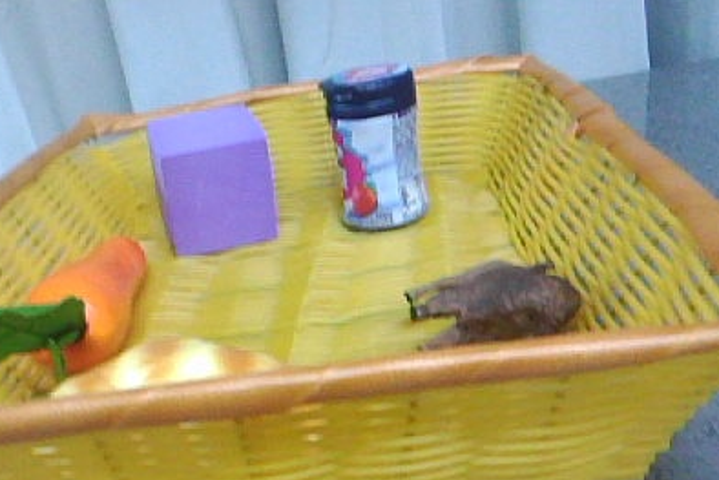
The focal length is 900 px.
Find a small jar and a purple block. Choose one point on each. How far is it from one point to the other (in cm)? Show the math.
Small jar: at (369, 99), depth ≈ 44.9 cm
Purple block: at (210, 154), depth ≈ 46.0 cm
Difference in the image plane ≈ 8.4 cm
Depth difference = 46.0 − 44.9 = 1.1 cm
Distance = √(difference in the image plane² + depth difference²) = √(8.4² + 1.1²) = 8.5 cm
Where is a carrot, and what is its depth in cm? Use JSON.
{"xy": [72, 325], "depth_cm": 35.5}
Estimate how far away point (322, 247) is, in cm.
47.5
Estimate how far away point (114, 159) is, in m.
0.54
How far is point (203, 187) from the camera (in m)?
0.47
